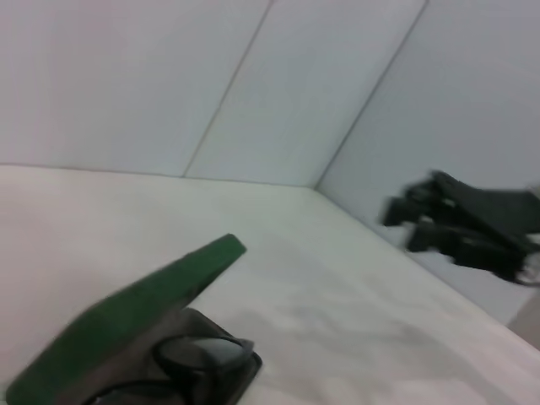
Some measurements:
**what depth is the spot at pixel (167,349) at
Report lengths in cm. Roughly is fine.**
29 centimeters

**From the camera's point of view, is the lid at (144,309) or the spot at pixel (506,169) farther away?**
The spot at pixel (506,169)

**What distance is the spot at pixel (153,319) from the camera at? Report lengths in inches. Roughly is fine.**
8 inches

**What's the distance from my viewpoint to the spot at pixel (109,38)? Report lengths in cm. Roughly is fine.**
42 centimeters

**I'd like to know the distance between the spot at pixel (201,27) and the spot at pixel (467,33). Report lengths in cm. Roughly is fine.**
50 centimeters

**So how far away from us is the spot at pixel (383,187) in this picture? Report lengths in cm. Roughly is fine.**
88 centimeters

